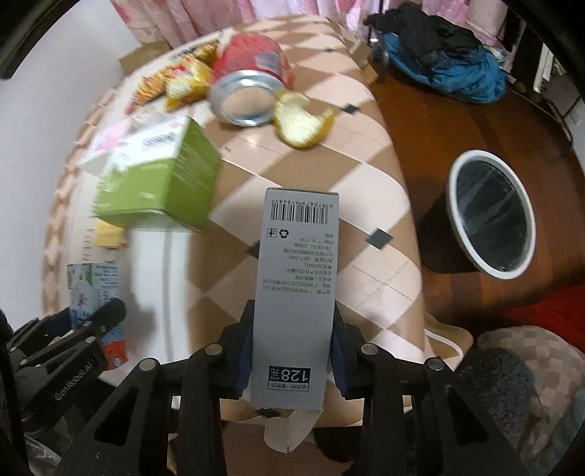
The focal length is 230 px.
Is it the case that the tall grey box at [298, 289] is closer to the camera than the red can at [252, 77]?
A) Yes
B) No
A
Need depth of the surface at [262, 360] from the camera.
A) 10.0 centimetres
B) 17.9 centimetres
A
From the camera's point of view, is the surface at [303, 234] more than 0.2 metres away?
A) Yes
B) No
B
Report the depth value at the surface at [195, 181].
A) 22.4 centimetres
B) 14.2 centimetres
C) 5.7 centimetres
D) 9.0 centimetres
B
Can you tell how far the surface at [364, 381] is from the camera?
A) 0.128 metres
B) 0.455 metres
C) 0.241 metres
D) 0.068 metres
D
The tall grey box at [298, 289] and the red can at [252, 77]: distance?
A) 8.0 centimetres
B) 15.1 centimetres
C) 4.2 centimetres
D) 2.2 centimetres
B
